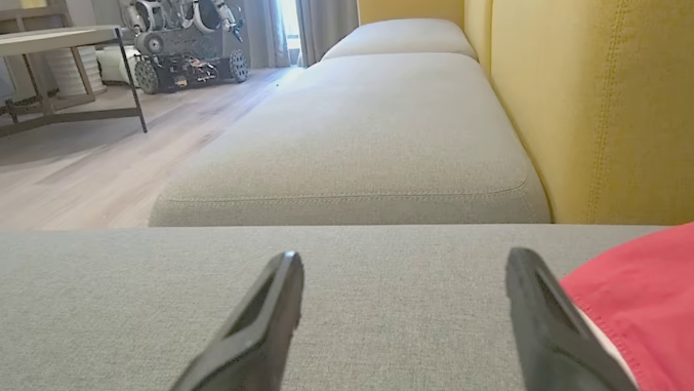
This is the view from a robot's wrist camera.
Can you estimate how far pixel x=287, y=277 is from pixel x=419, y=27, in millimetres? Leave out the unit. 2408
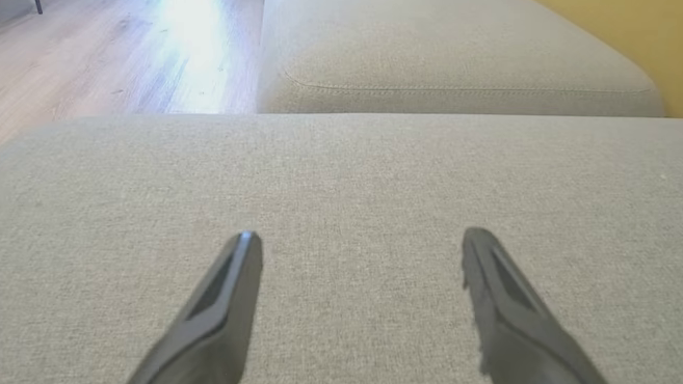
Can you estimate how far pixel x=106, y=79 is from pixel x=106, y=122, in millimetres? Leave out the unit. 1167
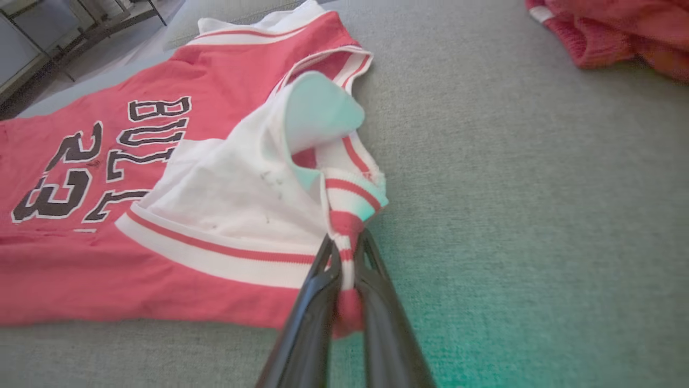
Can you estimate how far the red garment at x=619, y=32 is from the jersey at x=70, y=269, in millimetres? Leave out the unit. 330
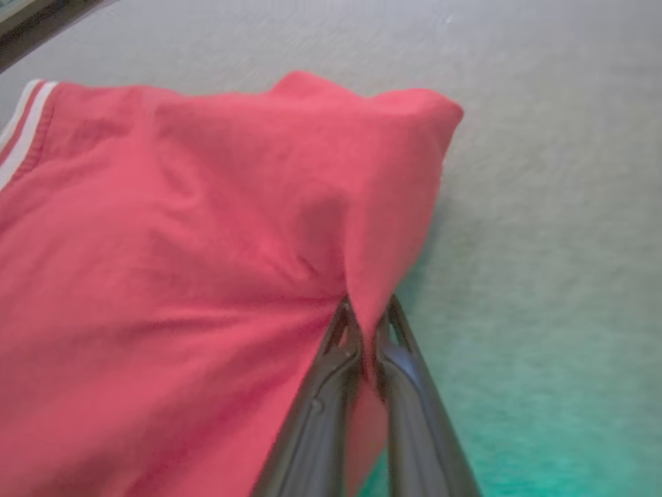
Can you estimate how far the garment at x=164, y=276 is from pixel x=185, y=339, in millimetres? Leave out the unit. 22
